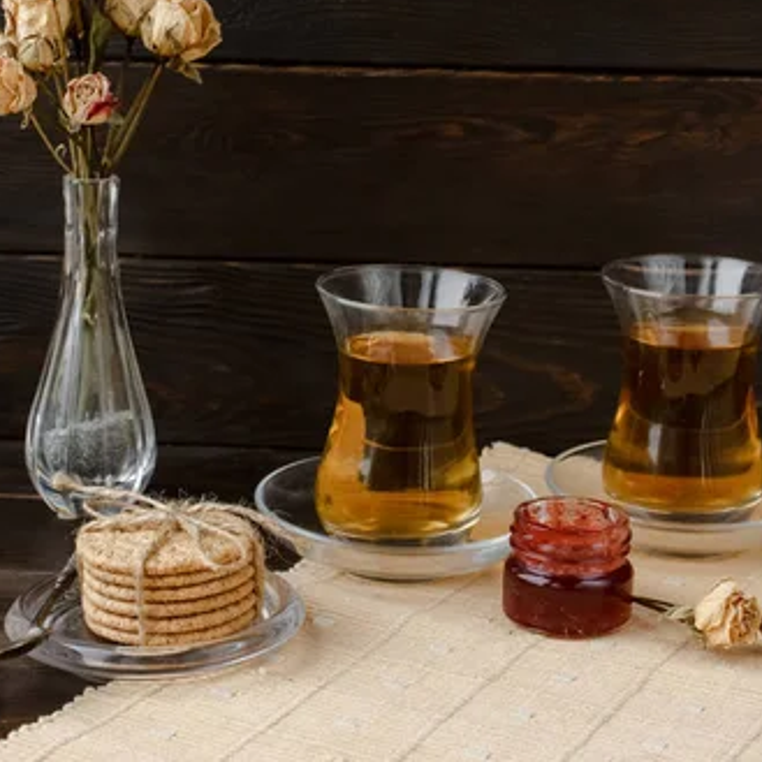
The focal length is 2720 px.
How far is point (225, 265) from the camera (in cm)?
136.6
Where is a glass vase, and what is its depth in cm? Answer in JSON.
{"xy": [89, 367], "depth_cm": 121.1}
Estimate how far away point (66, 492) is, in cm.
121.9
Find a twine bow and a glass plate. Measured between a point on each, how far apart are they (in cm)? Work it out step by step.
Twine bow: pixel (167, 529), depth: about 106.7 cm
Glass plate: pixel (151, 658), depth: about 104.0 cm
Difference across the image: about 4.7 cm
Depth difference = 106.7 - 104.0 = 2.7 cm
Straight-line distance = sqrt(difference across the image^2 + depth difference^2) = sqrt(4.7^2 + 2.7^2) = 5.4 cm
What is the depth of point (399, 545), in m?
1.131
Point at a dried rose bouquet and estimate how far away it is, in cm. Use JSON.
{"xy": [84, 26], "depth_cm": 120.1}
